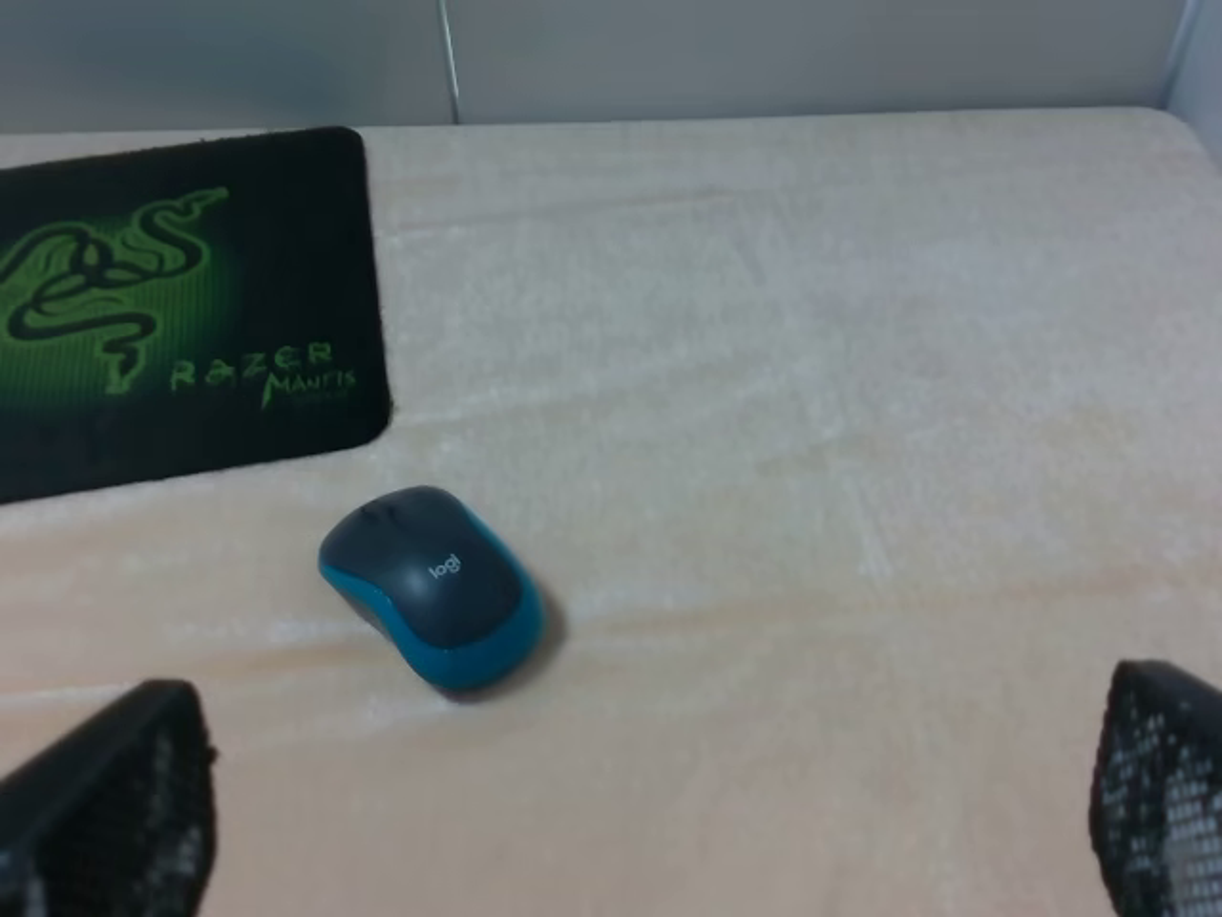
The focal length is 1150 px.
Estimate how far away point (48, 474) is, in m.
0.484
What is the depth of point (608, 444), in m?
0.485
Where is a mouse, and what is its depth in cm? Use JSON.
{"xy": [430, 583], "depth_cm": 39.5}
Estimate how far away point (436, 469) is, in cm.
48.0
